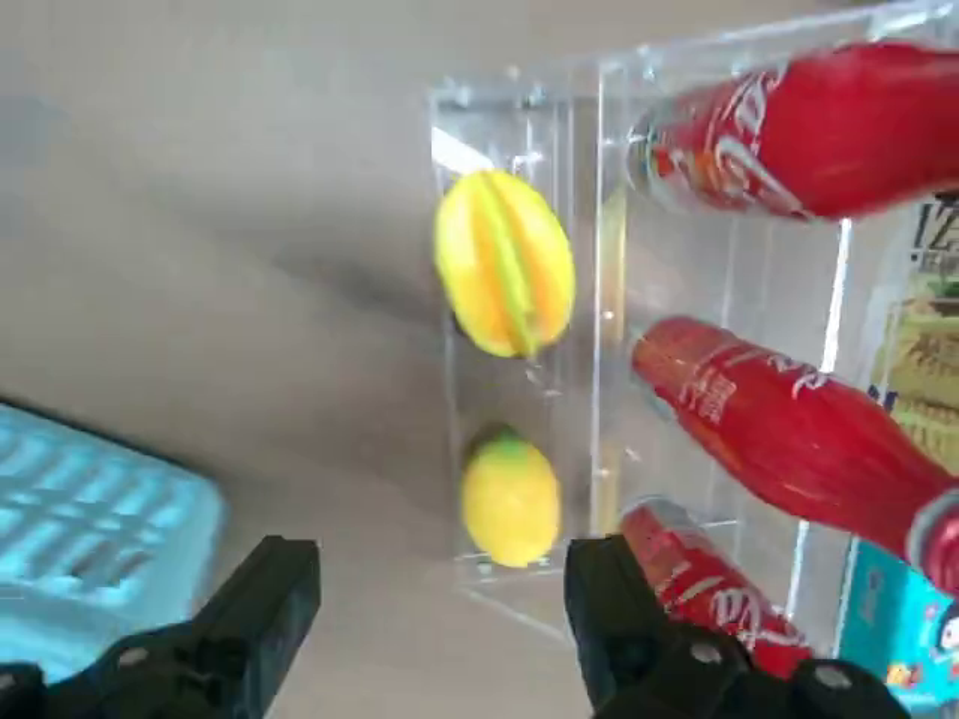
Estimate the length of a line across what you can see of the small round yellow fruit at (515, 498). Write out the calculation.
Actual span ≈ 6.0 cm
Opposite edges: (460, 498), (561, 498)
Apparent span = 561 - 460 = 101 px
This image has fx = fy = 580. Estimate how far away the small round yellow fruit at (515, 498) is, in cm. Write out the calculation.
Distance from the camera = focal length * actual span / apparent span = 580 * 6.0 / 101 = 34.5 cm
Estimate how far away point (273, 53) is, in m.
0.304
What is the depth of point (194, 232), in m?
0.323
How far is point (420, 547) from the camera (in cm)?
40.3
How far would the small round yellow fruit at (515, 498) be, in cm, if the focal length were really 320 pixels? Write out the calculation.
Distance from the camera = focal length * actual span / apparent span = 320 * 6.0 / 101 = 19.0 cm
